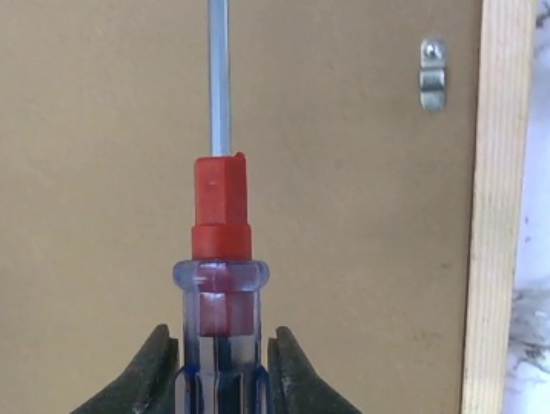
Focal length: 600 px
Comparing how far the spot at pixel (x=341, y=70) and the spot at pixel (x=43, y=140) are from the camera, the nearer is the spot at pixel (x=341, y=70).
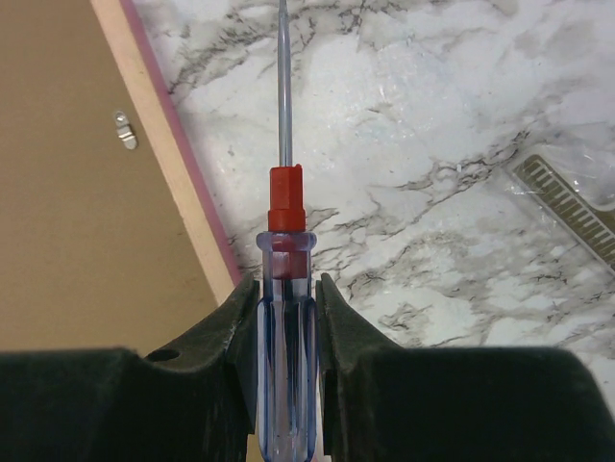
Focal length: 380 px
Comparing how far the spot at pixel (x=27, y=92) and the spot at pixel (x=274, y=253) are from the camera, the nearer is the spot at pixel (x=274, y=253).
